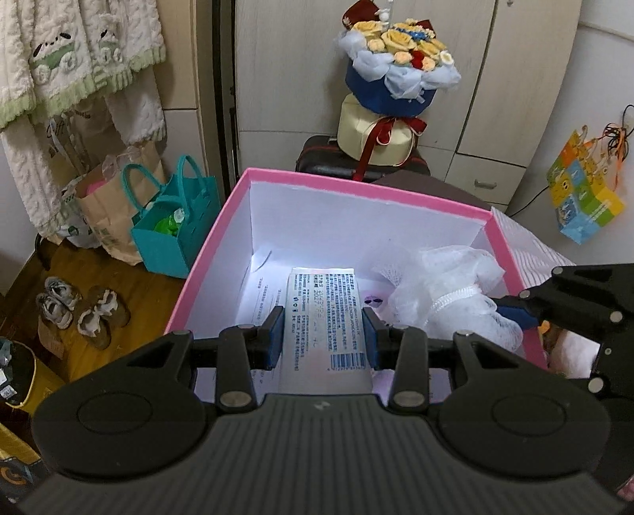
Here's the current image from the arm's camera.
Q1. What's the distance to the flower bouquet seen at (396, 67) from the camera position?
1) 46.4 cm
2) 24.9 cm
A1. 1

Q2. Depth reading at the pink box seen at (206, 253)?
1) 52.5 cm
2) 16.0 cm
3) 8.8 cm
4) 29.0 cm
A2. 2

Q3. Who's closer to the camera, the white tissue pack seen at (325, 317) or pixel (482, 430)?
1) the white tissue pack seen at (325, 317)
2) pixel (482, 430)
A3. 2

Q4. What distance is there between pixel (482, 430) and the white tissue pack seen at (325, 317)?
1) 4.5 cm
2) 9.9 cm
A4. 2

